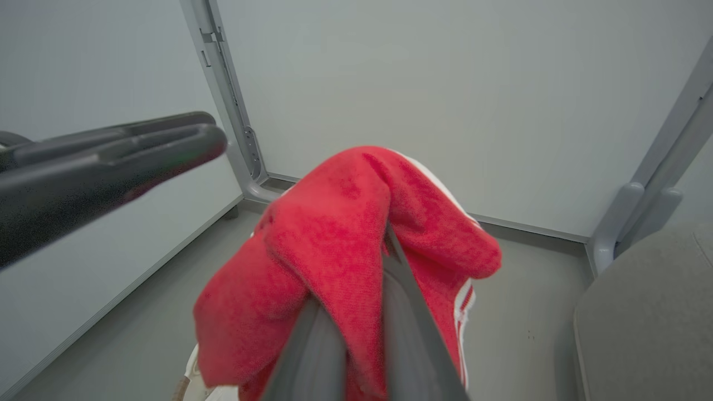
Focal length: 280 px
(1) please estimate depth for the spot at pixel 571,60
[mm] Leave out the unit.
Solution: 461
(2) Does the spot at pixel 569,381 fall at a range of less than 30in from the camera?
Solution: yes
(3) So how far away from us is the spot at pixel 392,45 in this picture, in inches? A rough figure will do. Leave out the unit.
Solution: 22
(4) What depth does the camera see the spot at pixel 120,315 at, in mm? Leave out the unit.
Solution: 613
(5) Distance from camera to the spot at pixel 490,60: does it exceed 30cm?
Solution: yes
